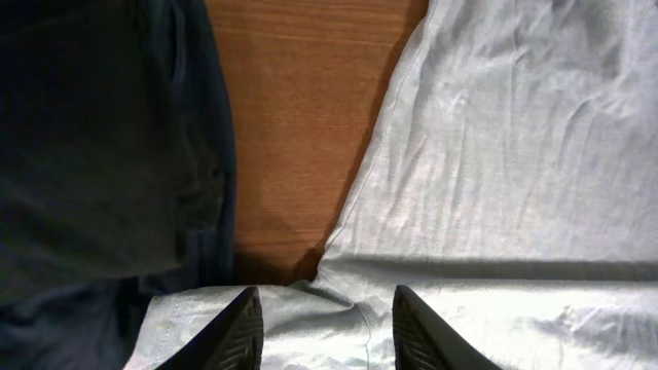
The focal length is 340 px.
Input: From the jaws, how far left or right is the cloth at [499, 216]? Spell it out.
Output: Right: thirteen centimetres.
Input: How deep is the cloth at [499, 216] relative to the fingertips, in the gripper's pointing direction? Spell it out.
Output: Fifteen centimetres.
